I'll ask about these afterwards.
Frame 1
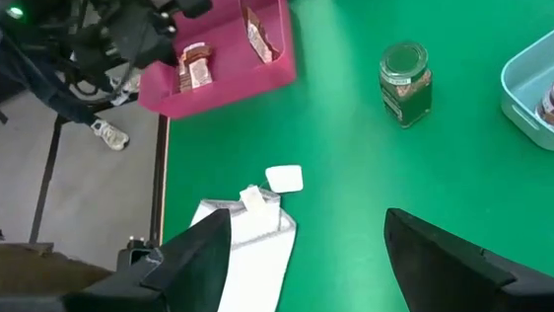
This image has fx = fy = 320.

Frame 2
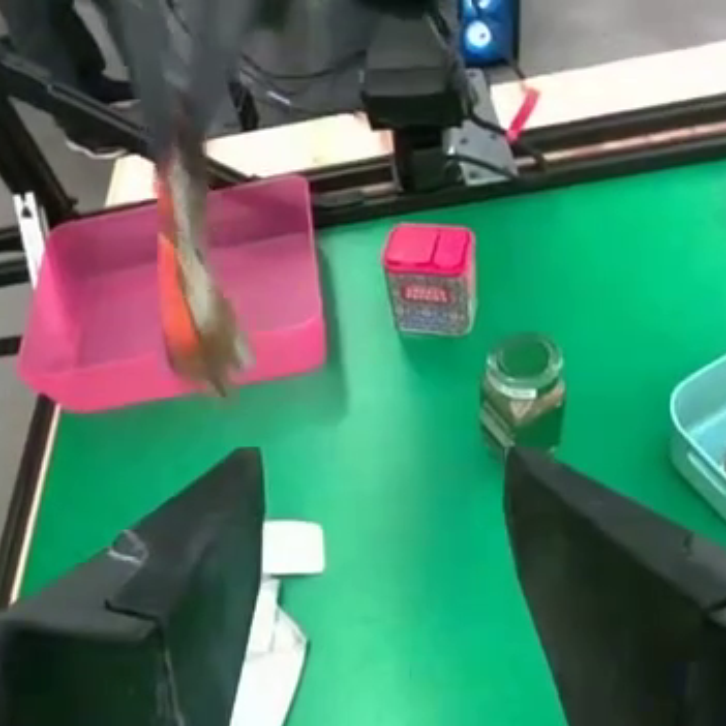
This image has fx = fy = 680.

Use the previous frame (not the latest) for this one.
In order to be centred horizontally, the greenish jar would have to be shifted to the left.
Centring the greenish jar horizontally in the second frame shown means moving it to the left.
